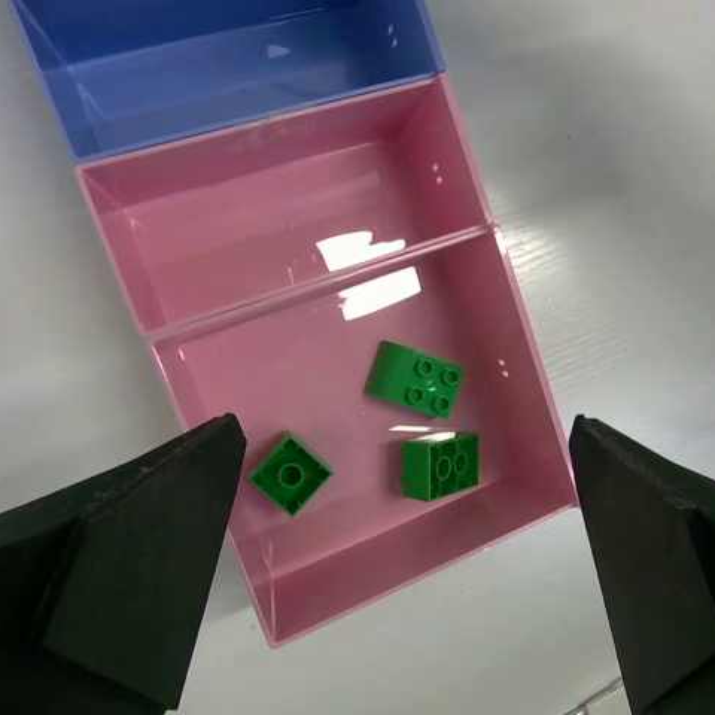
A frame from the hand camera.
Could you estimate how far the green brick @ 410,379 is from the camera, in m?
about 0.323 m

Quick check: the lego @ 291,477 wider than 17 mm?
yes

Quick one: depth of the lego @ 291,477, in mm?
about 312 mm

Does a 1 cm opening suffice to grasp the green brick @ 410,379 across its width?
no

